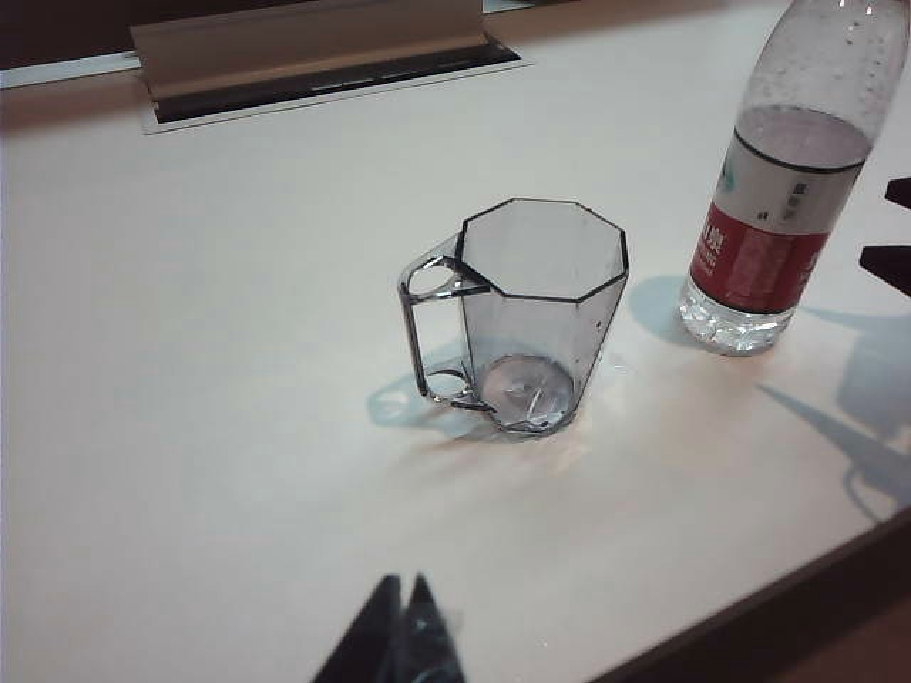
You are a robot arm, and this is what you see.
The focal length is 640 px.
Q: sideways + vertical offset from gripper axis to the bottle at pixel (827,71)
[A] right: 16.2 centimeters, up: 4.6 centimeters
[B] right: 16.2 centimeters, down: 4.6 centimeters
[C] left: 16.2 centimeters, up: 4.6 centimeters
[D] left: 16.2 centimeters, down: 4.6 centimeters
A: [A]
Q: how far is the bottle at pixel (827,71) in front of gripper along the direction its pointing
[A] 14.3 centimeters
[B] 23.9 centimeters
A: [B]
